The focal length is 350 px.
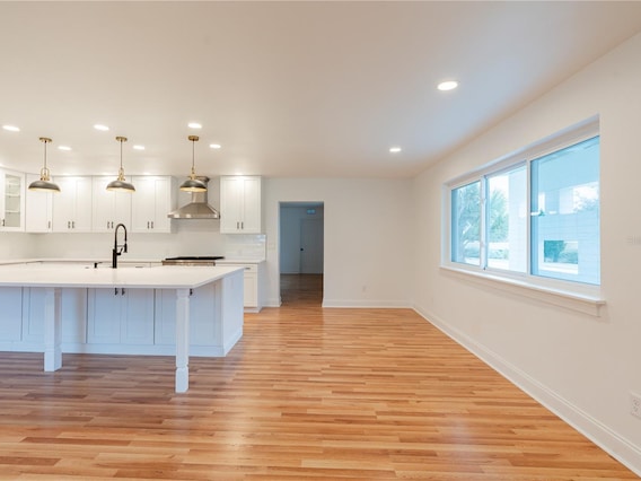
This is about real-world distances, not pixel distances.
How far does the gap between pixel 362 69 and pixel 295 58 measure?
0.47 meters

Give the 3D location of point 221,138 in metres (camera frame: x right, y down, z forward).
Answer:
(-1.12, -1.15, 3.84)

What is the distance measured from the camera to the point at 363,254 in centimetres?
644

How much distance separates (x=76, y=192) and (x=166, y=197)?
1633mm

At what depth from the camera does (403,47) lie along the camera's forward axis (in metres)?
2.05

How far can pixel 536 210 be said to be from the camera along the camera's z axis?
305 centimetres

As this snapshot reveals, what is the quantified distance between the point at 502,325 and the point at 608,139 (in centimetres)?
182

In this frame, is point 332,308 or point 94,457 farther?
point 332,308

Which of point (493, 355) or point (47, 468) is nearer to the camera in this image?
point (47, 468)

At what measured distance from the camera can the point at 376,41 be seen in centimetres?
198

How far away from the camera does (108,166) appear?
530 centimetres

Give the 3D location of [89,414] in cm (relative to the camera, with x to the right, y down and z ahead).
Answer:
(-161, 121, 234)

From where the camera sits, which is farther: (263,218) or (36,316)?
(263,218)

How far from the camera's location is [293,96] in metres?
2.73

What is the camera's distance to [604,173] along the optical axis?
2.18 meters

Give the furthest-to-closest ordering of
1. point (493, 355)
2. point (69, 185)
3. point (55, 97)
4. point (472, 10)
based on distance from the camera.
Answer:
point (69, 185)
point (493, 355)
point (55, 97)
point (472, 10)

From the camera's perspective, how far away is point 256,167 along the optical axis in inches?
214

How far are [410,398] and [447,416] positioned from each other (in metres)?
0.33

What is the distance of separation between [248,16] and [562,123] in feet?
7.37

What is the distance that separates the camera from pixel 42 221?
19.2 ft

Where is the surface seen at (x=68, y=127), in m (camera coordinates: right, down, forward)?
(-2.54, -1.14, 3.38)

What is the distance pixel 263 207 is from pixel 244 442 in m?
4.66

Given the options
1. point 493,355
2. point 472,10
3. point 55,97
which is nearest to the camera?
point 472,10
